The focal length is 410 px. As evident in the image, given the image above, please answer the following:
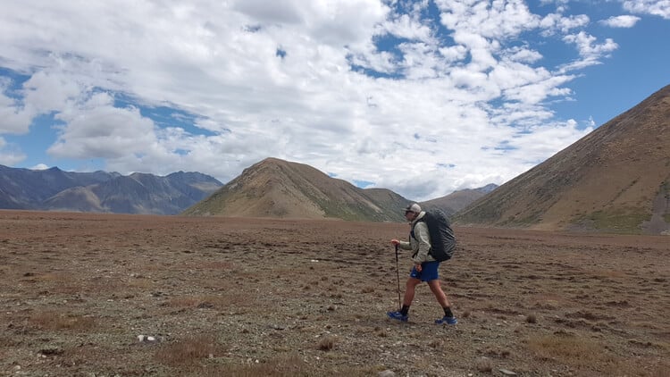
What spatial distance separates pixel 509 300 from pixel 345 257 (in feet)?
44.6

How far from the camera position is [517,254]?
112 feet

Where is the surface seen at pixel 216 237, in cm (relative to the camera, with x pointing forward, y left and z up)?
(3816, 1111, -457)

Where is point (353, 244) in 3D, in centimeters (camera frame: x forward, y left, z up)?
(3762, -169, -517)

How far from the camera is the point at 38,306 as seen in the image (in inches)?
428

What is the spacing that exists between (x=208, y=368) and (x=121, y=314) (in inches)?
196

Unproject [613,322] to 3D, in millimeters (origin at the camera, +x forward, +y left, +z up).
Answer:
(11930, -8164, -3945)

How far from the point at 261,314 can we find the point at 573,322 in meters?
8.98

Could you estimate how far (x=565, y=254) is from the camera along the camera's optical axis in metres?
35.7

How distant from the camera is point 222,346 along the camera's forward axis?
813 centimetres

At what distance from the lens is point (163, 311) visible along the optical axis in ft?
36.3

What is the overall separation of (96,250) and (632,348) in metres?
25.3

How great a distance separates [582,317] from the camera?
41.2 ft

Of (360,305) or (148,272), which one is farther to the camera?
(148,272)

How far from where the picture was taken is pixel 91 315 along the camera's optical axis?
10219mm

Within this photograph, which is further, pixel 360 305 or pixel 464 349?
pixel 360 305

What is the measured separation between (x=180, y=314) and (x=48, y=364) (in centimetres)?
400

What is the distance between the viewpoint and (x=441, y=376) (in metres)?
7.10

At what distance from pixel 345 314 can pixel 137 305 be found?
6.00 metres

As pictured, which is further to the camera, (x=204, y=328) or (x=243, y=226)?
(x=243, y=226)

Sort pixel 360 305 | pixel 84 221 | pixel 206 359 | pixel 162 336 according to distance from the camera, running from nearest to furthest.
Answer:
pixel 206 359 → pixel 162 336 → pixel 360 305 → pixel 84 221

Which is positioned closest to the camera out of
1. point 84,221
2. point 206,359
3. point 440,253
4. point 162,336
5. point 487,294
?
point 206,359

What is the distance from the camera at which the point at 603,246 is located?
4778 cm
